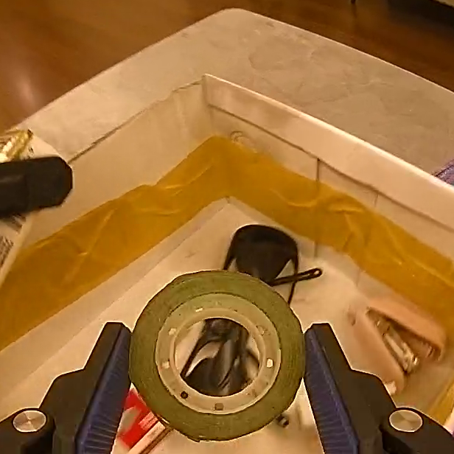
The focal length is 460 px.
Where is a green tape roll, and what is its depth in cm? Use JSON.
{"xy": [194, 297], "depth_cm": 12.0}
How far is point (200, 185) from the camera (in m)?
0.326
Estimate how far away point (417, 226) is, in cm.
21.7
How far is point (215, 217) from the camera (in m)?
0.351
